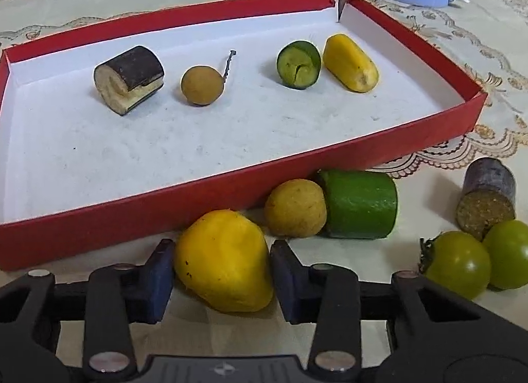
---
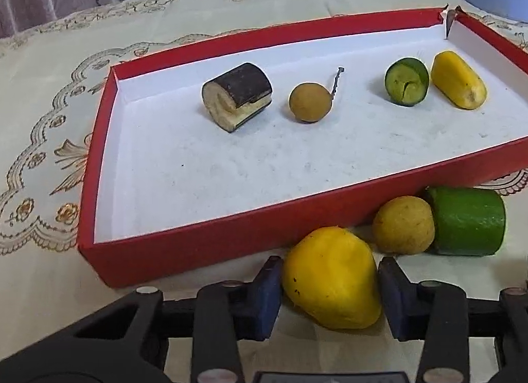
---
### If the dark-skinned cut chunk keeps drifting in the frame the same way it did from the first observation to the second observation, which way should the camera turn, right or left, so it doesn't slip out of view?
right

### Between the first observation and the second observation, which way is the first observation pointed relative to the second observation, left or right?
right

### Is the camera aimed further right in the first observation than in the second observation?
yes

